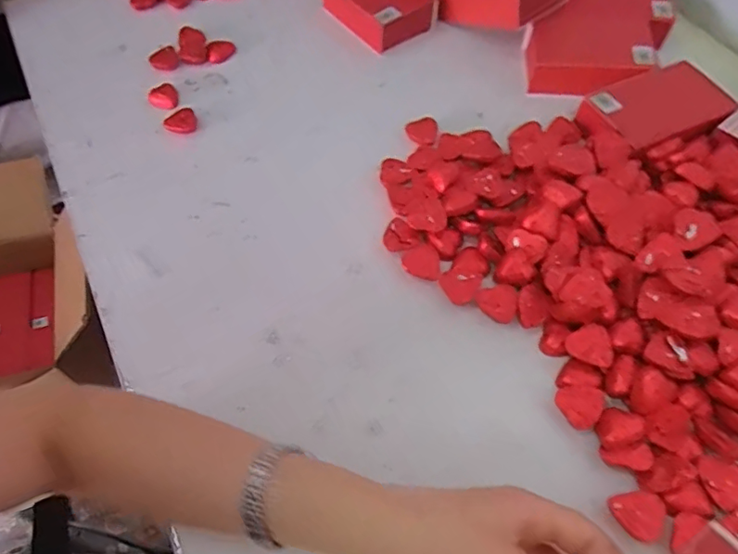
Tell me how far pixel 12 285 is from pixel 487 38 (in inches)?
31.46

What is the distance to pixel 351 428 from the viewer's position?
39.0cm

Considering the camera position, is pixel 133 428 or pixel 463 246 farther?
pixel 463 246

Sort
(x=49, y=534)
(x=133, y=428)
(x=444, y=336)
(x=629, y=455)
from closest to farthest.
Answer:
(x=133, y=428)
(x=629, y=455)
(x=444, y=336)
(x=49, y=534)

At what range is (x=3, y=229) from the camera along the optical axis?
802 mm

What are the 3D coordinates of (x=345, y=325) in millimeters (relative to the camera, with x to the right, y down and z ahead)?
(-21, 41, 433)

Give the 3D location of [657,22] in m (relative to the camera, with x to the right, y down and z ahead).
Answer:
(0.288, -0.252, 0.607)

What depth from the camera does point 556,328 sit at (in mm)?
426

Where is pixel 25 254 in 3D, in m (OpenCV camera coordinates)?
(-0.557, -0.035, 0.823)

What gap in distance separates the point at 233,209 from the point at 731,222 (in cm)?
42.2

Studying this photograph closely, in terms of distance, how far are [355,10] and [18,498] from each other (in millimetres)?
593

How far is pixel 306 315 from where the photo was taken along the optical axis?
0.440 meters

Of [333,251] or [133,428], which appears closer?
[133,428]

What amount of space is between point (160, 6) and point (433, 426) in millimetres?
602

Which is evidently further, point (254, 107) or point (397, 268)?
point (254, 107)

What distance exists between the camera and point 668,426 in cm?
37.6

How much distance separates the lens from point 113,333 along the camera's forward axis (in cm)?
42.8

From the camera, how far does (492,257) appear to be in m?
0.456

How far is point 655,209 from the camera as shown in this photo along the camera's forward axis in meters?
0.453

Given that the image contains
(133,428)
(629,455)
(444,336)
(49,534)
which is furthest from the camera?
(49,534)

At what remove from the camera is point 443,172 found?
51.0 centimetres

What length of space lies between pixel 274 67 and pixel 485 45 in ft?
0.746

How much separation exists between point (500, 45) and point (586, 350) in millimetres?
370
